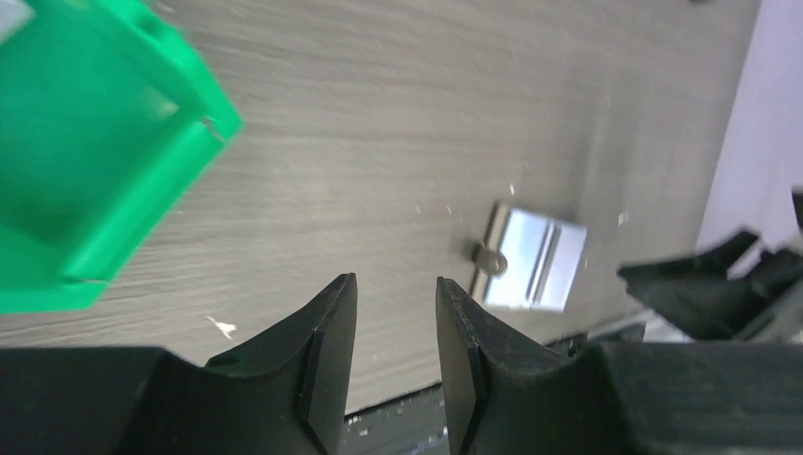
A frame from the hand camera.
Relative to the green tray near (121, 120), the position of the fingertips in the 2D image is lower.
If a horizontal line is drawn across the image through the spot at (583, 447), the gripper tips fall above it.
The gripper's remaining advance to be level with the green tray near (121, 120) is 9.4 cm.
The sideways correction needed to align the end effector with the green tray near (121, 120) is 14.0 cm left.
